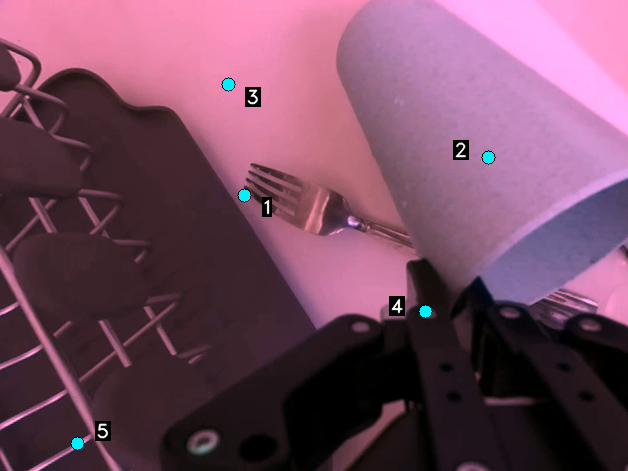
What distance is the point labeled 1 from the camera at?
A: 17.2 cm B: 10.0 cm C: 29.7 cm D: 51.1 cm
C
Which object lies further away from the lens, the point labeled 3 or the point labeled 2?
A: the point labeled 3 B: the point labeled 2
A
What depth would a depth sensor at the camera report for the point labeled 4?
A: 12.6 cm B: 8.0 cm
A
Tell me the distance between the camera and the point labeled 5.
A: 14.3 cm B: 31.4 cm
B
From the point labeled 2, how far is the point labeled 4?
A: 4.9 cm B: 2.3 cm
A
